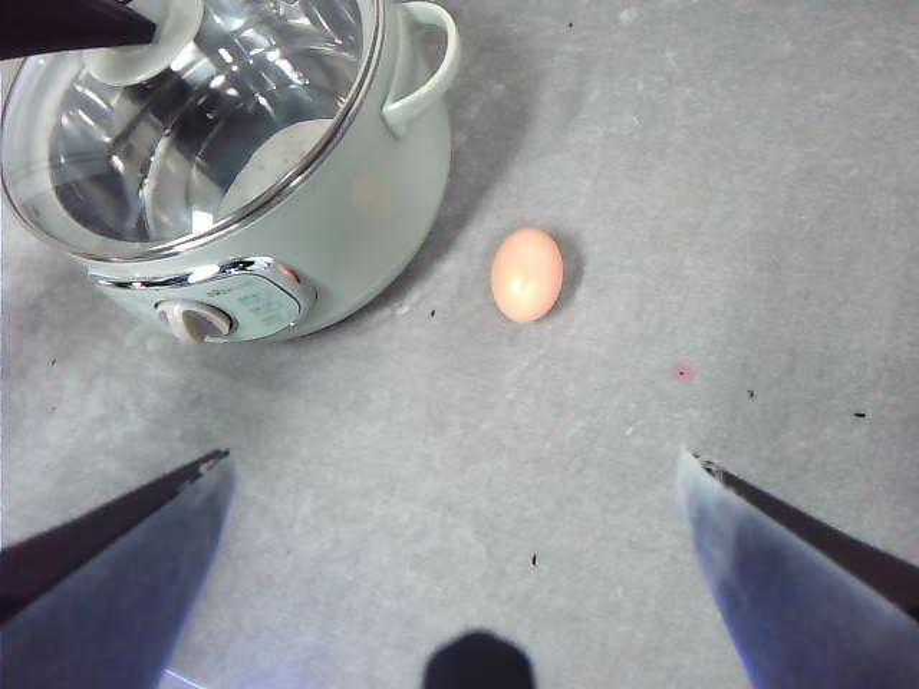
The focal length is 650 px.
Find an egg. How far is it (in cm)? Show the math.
Pixel: (527, 266)
Endpoints: (526, 227), (526, 320)
Apparent size = 320 - 227 = 93 px
Actual size ≈ 5.6 cm
Depth = focal length * actual size / apparent size = 650 * 5.6 / 93 = 39.1 cm
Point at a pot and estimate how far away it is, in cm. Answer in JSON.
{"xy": [237, 171], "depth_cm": 45.8}
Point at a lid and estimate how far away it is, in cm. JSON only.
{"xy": [141, 168], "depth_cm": 41.7}
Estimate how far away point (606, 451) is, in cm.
35.6
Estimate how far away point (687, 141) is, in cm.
40.5
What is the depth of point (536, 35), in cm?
46.6
